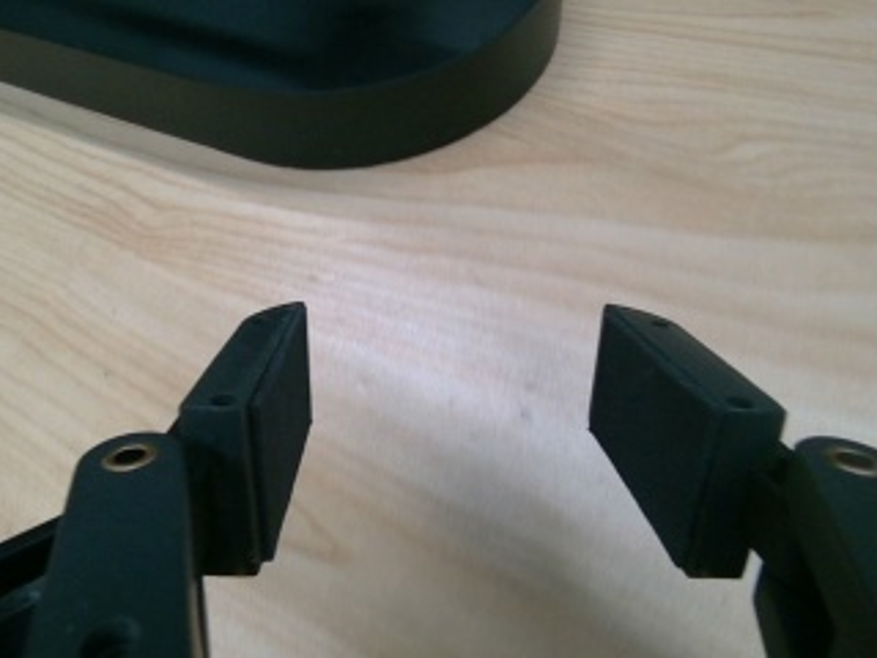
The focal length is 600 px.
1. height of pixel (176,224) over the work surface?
Roughly 0.0 centimetres.
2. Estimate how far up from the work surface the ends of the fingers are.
Roughly 3.5 centimetres.
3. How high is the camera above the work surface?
Roughly 13.5 centimetres.
